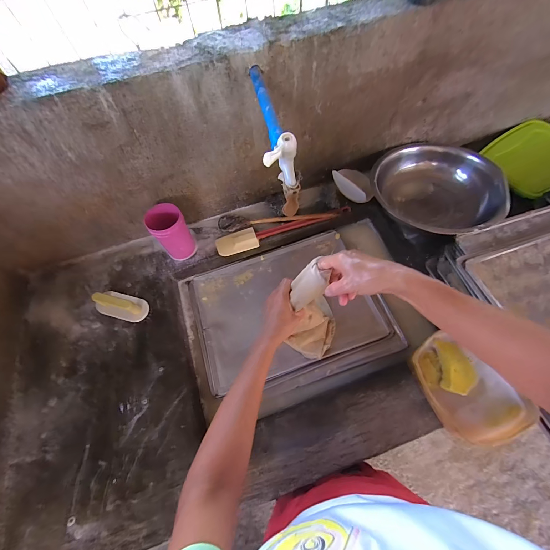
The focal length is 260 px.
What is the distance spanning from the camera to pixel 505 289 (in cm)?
54.8

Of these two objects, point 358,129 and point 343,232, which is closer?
point 358,129

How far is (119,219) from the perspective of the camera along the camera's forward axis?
68.4cm

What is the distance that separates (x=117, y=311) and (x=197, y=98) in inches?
19.51

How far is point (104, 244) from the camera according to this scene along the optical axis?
740 mm

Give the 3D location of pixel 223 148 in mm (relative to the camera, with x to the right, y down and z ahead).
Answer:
(-119, -294, 615)

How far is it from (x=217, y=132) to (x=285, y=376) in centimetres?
58.7

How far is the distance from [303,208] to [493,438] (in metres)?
0.66

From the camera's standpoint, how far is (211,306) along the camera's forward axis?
716mm

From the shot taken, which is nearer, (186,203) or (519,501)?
(186,203)

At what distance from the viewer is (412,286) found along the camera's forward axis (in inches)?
12.67

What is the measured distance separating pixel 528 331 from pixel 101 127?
0.71 m

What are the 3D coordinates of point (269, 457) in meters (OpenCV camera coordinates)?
(-0.012, 0.377, 0.545)

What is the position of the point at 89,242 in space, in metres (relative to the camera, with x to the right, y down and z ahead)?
(-0.503, -0.089, 0.717)

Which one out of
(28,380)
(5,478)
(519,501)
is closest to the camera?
(5,478)

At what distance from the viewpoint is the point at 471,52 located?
1.943ft

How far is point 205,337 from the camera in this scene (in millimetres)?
689

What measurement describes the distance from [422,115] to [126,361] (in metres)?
0.97

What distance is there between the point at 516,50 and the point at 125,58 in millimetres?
859

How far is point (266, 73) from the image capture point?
0.50 m

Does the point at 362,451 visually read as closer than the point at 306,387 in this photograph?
Yes

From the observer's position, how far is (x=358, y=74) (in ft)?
1.84

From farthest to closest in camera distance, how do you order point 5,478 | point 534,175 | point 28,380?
point 534,175 → point 28,380 → point 5,478
